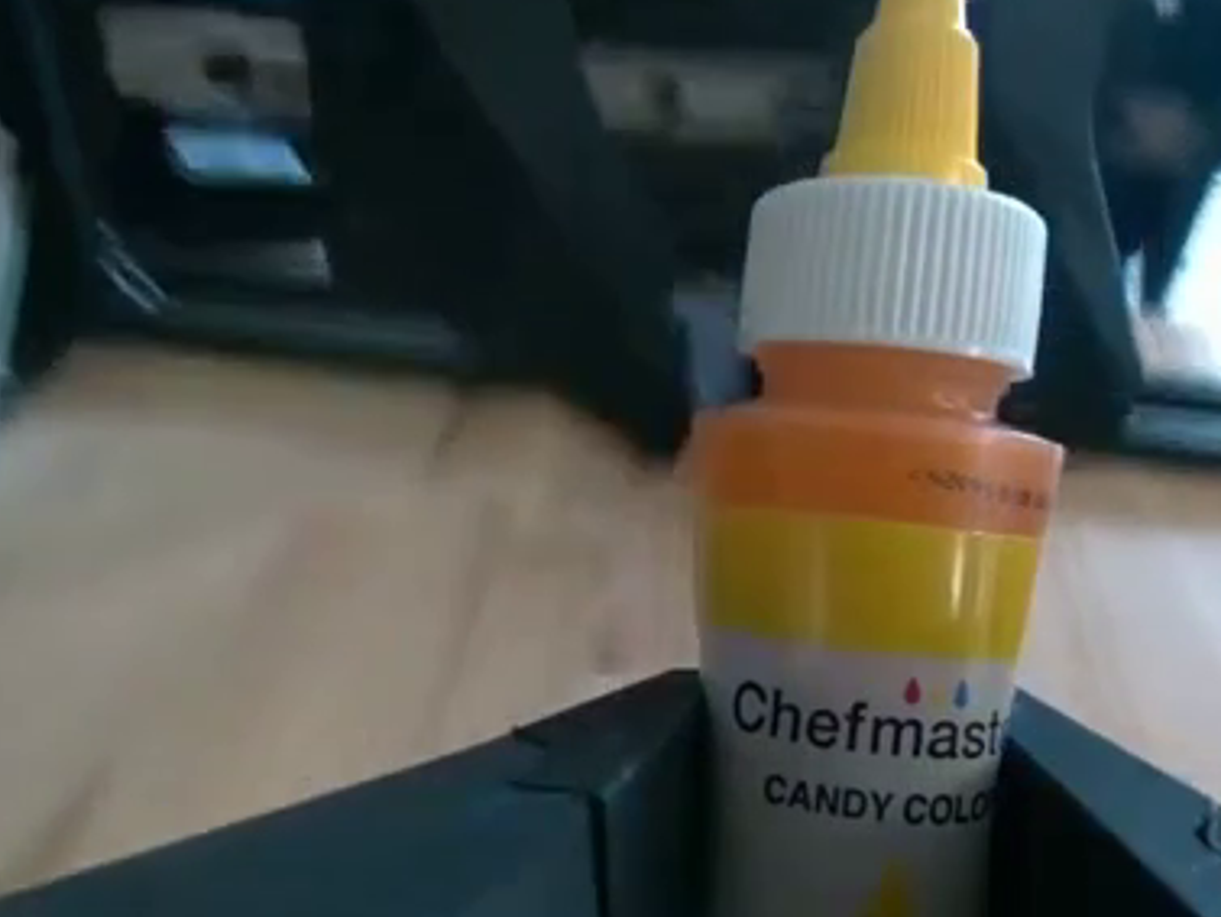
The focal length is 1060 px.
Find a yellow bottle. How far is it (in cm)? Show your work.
Pixel: (872, 652)
Endpoints: (701, 530), (1041, 542)
Apparent span = √((1041 - 701)² + (542 - 530)²) = 340 px
Physical span ≈ 2.9 cm
Distance = focal length · physical span / apparent span = 1060 · 2.9 / 340 = 9.0 cm
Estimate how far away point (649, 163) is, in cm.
16.9
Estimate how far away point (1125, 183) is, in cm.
19.3
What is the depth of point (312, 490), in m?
0.45
